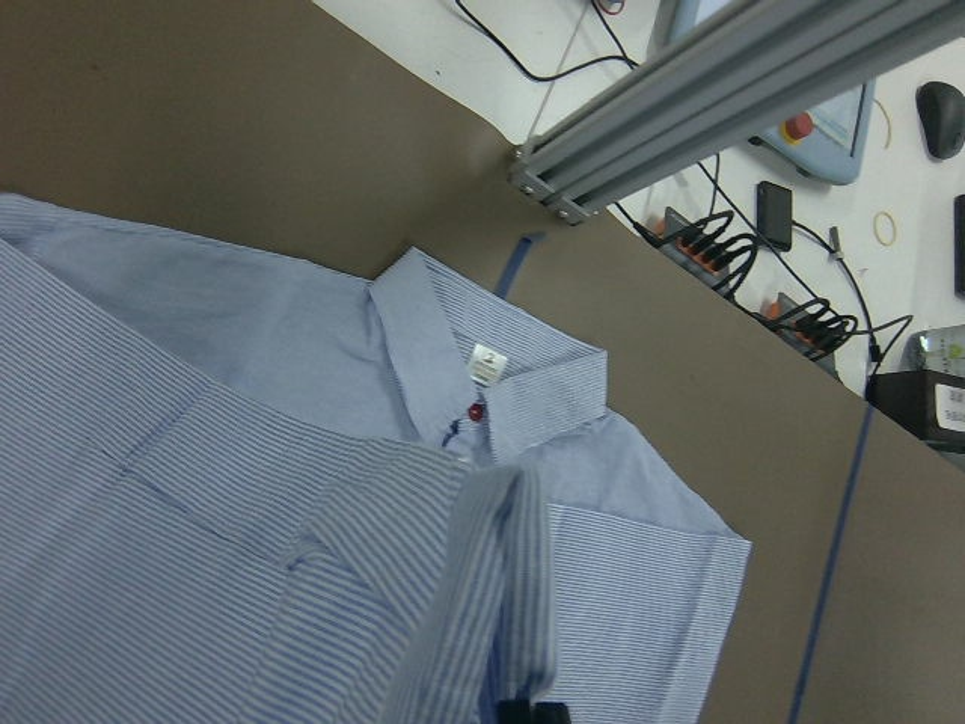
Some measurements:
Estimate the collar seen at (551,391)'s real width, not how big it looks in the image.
10.8 cm
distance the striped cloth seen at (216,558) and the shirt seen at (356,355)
14.1 cm
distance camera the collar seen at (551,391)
49.2 cm
